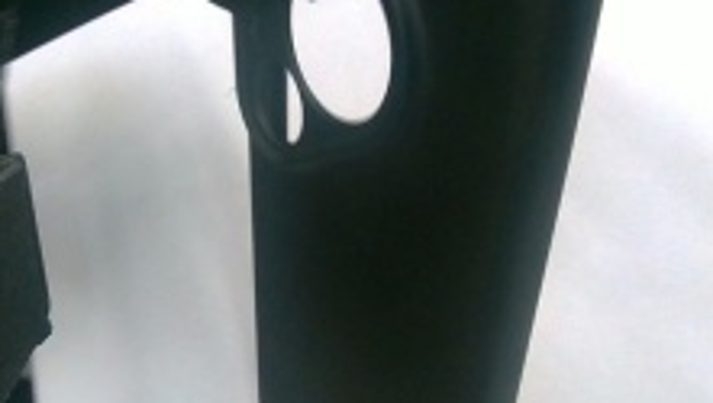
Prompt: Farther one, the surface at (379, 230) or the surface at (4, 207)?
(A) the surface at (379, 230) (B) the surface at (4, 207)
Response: A

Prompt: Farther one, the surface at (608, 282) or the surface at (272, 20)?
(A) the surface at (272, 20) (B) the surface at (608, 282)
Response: B

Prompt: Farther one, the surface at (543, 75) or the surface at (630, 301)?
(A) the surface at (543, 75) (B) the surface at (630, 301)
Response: B

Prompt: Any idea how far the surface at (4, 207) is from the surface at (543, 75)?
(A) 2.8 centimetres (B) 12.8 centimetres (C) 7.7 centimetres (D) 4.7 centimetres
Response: C

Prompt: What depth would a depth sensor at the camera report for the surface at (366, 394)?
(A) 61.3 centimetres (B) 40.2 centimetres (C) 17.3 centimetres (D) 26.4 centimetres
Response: C

